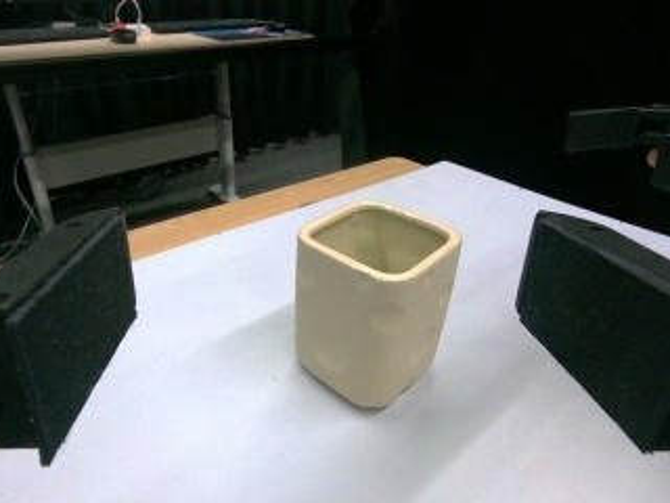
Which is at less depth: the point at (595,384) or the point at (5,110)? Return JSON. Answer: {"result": "point at (595,384)"}
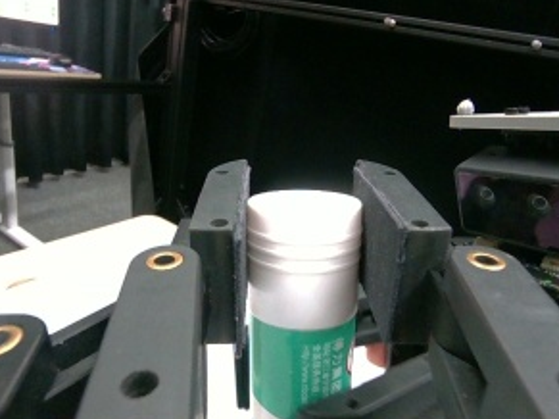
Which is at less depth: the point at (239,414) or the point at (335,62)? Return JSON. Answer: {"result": "point at (239,414)"}
